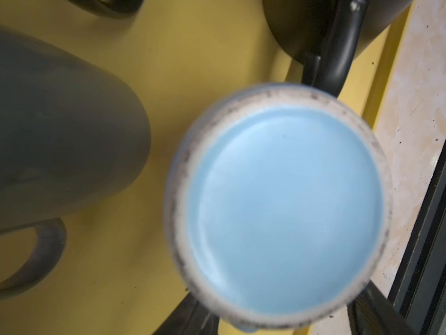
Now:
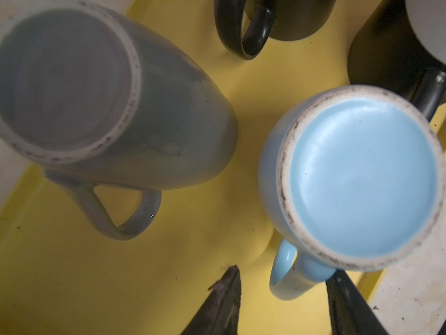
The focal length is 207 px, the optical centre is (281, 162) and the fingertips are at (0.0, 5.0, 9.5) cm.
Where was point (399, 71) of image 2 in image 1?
[311, 5]
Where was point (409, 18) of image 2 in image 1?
out of view
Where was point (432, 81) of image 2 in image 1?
[347, 11]
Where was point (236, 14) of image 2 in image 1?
out of view
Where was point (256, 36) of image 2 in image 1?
out of view
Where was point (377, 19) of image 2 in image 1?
out of view
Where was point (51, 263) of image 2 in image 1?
out of view
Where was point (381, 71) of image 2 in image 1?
[293, 5]
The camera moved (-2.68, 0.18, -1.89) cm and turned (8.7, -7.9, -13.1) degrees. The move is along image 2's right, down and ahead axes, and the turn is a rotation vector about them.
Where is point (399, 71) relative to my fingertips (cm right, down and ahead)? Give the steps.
Same point in image 1: (311, 5)
Lens distortion: small
Corrected for the turn = (311, 5) rotated by (-8.7, 7.9, 13.1) degrees = (366, 58)
Shift in x = 366 − 399 = -33 px
Pixels from centre = 366 − 281 = 85 px
Depth = (focal length × move right − pixels from centre × move ahead) / shift = (207 × (-2.68) − 85 × (-1.89)) / (-33) = (-554.76 − (-160.65)) / (-33) = -394.11 / (-33) = 11.9 cm
Right of the camera ≈ 6.8 cm
Down from the camera ≈ -4.9 cm
From the fingertips = (right, down, depth) − fingertips = (6.8, -4.9, 11.9) − (0.0, 5.0, 9.5) = (6.8, -9.9, 2.4) cm
Is that point where the fingertips would close? no
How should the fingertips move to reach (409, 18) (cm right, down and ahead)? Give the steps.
Same point in image 1: out of view, so can't triangulate
Depth ≈ 10.7 cm
Right of the camera ≈ 6.6 cm
Down from the camera ≈ -7.0 cm
From the fingertips = (right, down, depth) − fingertips = (6.6, -7.0, 10.7) − (0.0, 5.0, 9.5) = (6.6, -12.0, 1.2) cm
Is that point where the fingertips would close? no
